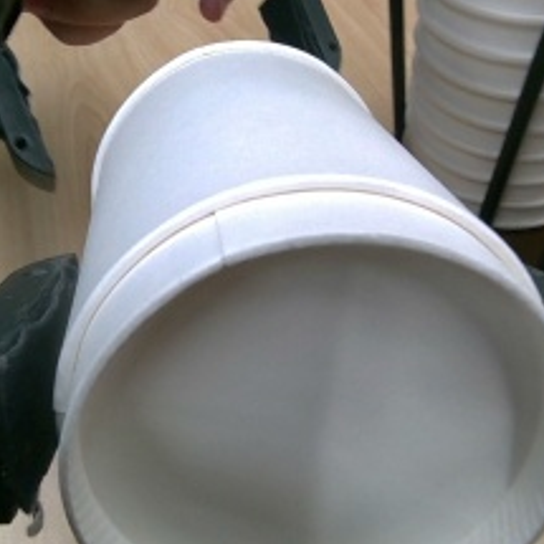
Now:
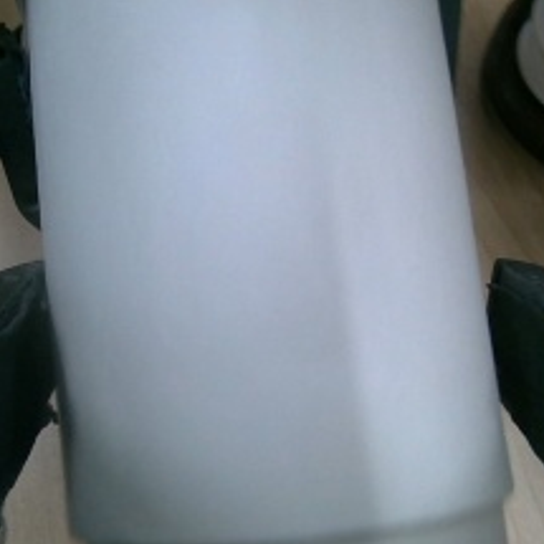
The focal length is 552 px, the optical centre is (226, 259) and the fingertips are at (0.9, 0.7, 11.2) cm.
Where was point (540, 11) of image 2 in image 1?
[409, 122]
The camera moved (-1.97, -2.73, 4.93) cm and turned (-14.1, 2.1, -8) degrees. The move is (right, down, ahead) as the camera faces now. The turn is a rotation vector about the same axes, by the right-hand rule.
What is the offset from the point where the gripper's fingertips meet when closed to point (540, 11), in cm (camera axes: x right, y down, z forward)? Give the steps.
Same point in image 1: (409, 122)
Lens distortion: small
Without the rotation = (409, 122) rotated by (14.1, -2.1, 8) degrees = (431, -3)
Disparity in x = 431 − 540 = -109 px
Pixels from centre = 431 − 226 = 205 px
Depth = (focal length × move right − pixels from centre × move ahead) / disparity = (552 × (-1.97) − 205 × 4.93) / (-109) = (-1087.44 − 1010.65) / (-109) = -2098.09 / (-109) = 19.2 cm
Right of the camera ≈ 11.0 cm
Down from the camera ≈ -8.8 cm
Offset = (right, down, depth) − fingertips = (11.0, -8.8, 19.2) − (0.9, 0.7, 11.2) = (10.1, -9.5, 8.0) cm
Between the fingers? no
